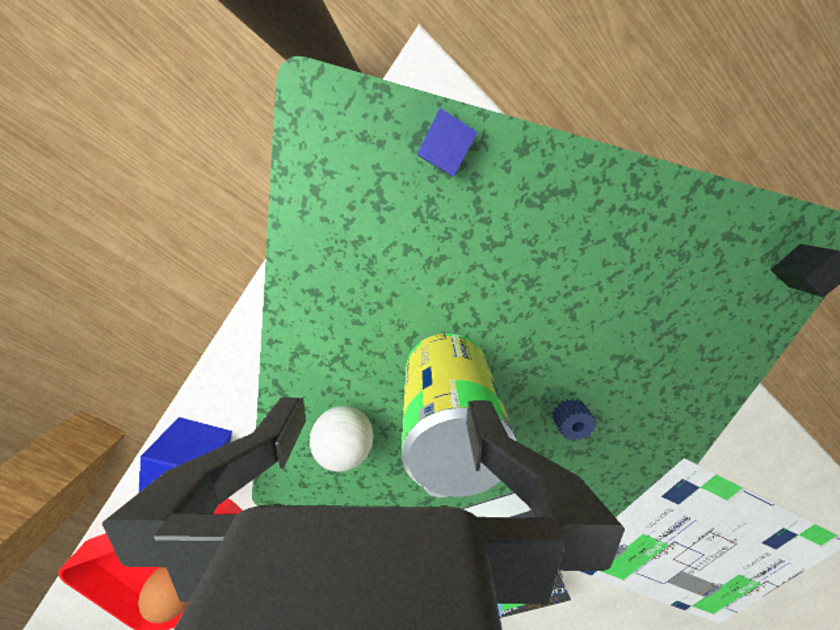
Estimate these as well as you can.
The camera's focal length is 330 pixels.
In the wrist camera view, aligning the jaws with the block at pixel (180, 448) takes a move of 204 mm to the left and 142 mm down.
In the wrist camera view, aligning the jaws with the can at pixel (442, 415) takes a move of 27 mm to the right and 47 mm down.
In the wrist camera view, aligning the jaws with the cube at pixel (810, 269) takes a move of 312 mm to the right and 20 mm up.
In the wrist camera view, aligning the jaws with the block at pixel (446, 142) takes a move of 32 mm to the right and 107 mm up.
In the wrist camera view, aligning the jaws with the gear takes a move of 155 mm to the right and 119 mm down.
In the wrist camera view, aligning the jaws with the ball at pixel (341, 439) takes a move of 52 mm to the left and 119 mm down.
